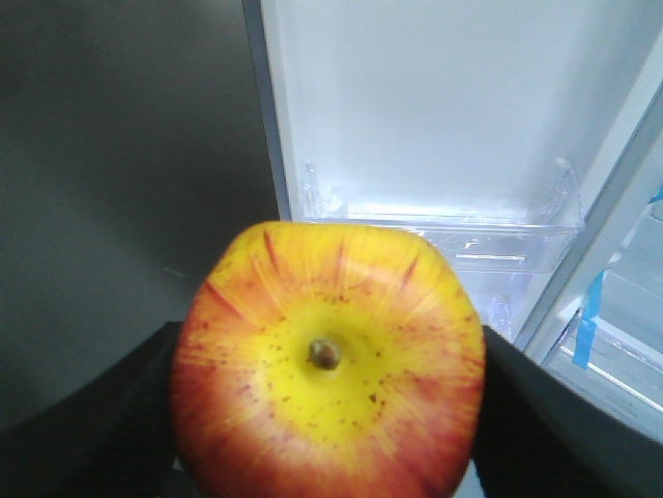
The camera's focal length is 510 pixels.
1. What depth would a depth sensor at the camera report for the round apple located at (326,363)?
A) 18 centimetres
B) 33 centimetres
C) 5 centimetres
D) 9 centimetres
D) 9 centimetres
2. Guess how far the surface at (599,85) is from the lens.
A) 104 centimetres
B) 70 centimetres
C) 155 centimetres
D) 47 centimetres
D) 47 centimetres
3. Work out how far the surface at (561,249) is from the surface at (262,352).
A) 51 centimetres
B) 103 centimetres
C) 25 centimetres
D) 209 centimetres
A) 51 centimetres
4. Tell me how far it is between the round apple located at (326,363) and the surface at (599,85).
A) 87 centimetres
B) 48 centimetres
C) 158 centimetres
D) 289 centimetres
B) 48 centimetres
